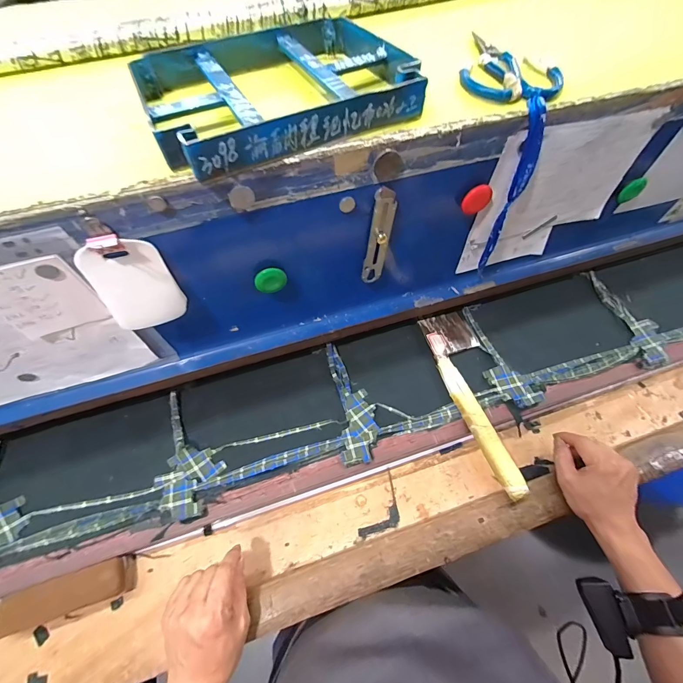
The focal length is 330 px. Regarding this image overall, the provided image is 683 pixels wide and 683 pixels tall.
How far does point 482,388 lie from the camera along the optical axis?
1.775 feet

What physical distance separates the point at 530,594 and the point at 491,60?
1.562m

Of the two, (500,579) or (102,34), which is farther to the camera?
(500,579)

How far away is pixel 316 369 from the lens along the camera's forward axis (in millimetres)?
578

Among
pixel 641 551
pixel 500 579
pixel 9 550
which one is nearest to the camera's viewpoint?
pixel 641 551

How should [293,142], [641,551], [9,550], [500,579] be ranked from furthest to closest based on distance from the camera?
[500,579] → [9,550] → [641,551] → [293,142]

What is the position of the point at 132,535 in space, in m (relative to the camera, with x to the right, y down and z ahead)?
(-0.280, 0.260, 0.447)

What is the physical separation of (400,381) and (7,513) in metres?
0.585

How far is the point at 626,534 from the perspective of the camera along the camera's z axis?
1.317 feet

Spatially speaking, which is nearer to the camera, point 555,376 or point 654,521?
point 555,376

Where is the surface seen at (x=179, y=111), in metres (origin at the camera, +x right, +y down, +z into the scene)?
(-0.151, -0.215, 0.312)

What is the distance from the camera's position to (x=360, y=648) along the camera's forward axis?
0.320 meters

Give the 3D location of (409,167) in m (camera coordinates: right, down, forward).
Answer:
(0.073, -0.187, 0.358)

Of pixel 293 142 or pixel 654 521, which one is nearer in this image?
pixel 293 142

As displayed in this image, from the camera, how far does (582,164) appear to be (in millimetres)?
427

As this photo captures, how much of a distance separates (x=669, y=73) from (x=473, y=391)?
4.082 ft

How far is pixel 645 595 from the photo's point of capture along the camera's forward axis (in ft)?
1.215

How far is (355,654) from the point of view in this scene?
31.5 cm

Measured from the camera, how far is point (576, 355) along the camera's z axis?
59.4 cm

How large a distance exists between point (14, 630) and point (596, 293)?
1.014m

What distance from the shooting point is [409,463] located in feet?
1.675

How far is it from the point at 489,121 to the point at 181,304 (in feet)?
1.292

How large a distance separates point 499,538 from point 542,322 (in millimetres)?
397
